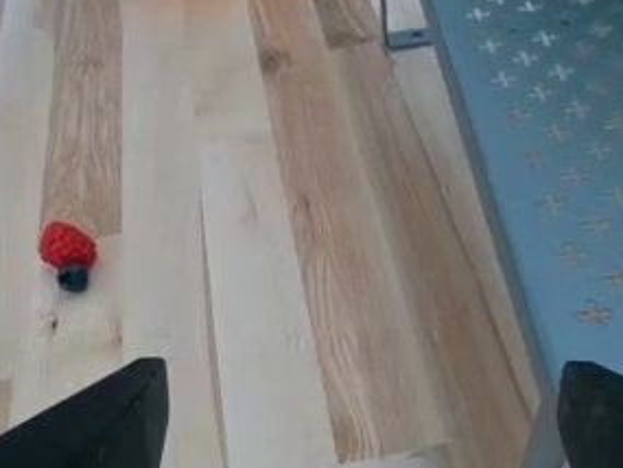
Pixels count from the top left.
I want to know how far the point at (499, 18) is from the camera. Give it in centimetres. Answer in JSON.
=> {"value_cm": 22.4}
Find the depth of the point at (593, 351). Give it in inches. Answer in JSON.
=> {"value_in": 5.9}
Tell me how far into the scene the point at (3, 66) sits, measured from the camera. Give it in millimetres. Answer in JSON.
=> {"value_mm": 481}
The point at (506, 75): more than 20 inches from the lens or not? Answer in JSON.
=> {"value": false}
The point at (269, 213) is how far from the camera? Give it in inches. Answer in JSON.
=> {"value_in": 14.4}
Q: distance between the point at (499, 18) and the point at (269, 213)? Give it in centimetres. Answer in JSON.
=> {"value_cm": 17.2}
